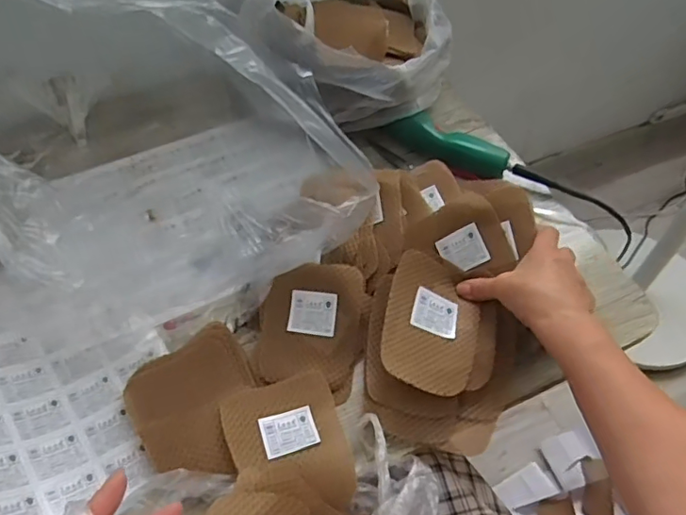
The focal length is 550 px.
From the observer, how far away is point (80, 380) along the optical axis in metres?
0.524

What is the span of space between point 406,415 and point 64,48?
0.635 metres

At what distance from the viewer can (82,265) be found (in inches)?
21.62

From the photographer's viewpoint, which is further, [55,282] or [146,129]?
[146,129]

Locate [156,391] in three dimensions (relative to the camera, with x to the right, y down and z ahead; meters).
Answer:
(-0.167, 0.121, 0.494)

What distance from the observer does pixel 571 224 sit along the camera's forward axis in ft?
2.097

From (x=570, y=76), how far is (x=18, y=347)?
1.524 meters

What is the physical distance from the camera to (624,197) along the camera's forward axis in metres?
1.351

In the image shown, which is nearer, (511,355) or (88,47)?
(511,355)

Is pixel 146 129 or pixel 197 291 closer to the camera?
pixel 197 291

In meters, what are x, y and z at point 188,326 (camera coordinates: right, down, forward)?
(-0.156, 0.070, 0.558)

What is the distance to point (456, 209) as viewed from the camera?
1.803 ft

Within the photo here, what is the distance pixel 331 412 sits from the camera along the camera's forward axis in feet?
1.590

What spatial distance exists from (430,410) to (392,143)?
36.9 cm

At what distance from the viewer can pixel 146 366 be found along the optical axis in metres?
0.511

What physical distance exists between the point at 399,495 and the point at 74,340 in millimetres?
356

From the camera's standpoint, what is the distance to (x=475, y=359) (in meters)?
0.500

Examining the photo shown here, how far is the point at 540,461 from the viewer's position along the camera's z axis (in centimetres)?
102.8

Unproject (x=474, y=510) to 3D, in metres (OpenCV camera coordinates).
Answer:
(0.113, 0.217, 0.467)

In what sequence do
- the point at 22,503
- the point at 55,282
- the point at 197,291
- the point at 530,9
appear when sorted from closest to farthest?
the point at 22,503
the point at 55,282
the point at 197,291
the point at 530,9

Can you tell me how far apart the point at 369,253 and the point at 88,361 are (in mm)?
296

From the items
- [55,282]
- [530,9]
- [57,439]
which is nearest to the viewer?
[57,439]

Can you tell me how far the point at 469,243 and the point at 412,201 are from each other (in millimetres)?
77
